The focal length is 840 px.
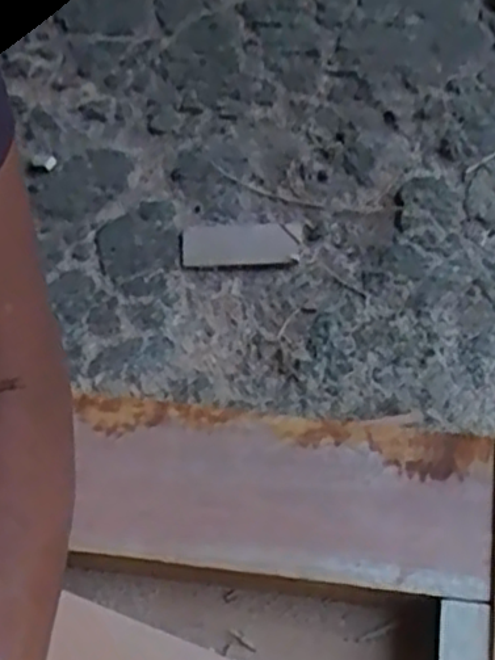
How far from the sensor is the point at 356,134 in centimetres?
62.2

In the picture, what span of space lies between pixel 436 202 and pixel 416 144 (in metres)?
0.059

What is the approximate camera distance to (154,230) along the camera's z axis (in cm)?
58.2

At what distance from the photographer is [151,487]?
38.3cm

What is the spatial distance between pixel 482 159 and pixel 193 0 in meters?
0.269

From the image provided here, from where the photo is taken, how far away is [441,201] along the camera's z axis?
583 mm

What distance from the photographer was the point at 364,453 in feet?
1.264

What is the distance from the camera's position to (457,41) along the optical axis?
0.660m

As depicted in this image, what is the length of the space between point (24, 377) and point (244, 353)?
0.765 ft

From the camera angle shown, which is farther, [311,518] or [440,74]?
[440,74]

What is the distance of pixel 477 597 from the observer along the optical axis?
34.6cm

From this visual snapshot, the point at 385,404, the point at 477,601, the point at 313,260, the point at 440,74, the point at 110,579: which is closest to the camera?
the point at 477,601

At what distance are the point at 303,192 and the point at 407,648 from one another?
1.112 ft

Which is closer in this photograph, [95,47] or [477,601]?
[477,601]

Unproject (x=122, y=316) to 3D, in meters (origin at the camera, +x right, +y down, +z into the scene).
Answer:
(-0.081, -0.008, 0.551)

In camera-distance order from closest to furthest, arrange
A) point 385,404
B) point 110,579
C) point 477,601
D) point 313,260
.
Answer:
1. point 477,601
2. point 110,579
3. point 385,404
4. point 313,260

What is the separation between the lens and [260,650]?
37.0cm

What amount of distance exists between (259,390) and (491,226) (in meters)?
0.198

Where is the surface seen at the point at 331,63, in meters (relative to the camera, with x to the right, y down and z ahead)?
(0.064, -0.201, 0.654)

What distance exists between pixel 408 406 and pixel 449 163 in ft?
0.656

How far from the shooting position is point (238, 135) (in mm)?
630

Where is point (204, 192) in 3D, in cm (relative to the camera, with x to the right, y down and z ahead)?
(-3.0, -9.6, 60.1)
